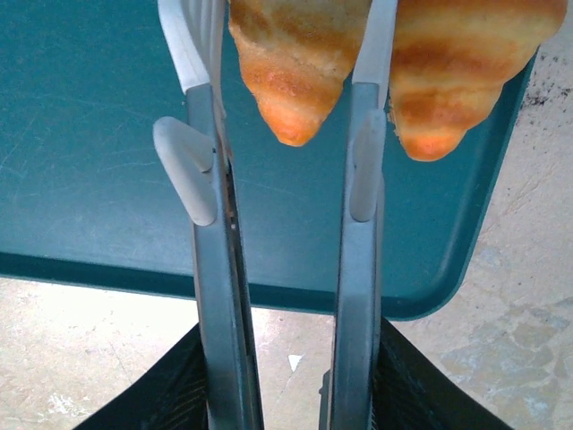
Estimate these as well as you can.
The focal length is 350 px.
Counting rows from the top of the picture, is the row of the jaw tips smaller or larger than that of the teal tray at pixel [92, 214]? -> The row number is larger for the jaw tips.
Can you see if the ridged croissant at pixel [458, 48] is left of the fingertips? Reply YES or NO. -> NO
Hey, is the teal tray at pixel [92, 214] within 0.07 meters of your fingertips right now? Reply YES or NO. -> NO
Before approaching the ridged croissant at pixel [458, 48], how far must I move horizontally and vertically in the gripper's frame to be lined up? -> Move 6.9 centimeters to the right and 6.7 centimeters up.
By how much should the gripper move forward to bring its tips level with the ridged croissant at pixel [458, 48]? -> Still 9.2 centimeters.
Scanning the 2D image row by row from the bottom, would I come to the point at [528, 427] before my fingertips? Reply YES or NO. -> YES.
